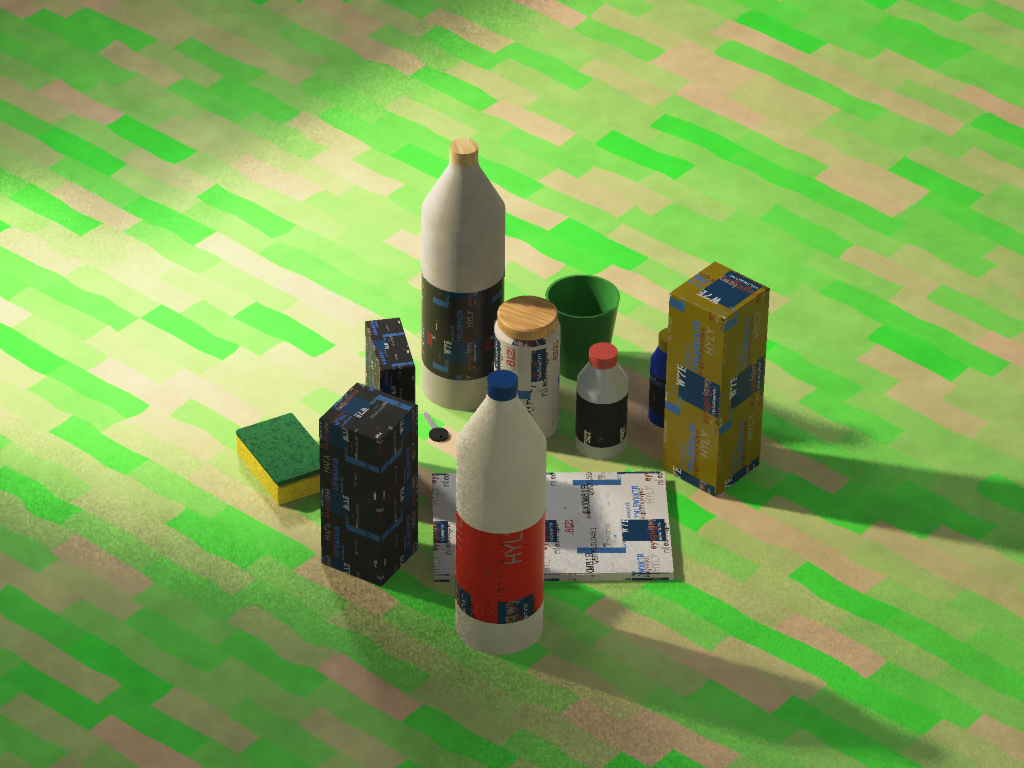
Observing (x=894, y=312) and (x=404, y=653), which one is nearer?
(x=404, y=653)

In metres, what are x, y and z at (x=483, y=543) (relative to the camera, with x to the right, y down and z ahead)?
(-0.028, 0.156, 4.249)

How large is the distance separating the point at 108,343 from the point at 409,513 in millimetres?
499

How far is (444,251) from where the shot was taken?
14.864 ft

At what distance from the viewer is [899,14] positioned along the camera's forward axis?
5295mm

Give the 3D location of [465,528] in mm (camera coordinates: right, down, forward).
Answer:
(-46, 142, 4255)

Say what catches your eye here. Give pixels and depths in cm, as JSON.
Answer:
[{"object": "cup", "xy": [582, 317], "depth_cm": 463.0}, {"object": "bottle", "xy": [461, 280], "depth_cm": 454.7}]

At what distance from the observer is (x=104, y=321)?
4771 millimetres

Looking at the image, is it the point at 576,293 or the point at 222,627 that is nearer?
the point at 222,627

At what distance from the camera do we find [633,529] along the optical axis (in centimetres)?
447.7

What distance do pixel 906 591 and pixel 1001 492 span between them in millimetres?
198

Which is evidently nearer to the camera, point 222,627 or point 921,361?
point 222,627

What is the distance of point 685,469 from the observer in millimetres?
4547

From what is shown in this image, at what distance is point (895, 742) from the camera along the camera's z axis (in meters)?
4.234

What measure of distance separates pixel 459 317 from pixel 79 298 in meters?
0.481

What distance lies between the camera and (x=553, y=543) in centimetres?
445.7

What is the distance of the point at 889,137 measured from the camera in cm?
508.0

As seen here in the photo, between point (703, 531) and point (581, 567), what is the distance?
5.77 inches
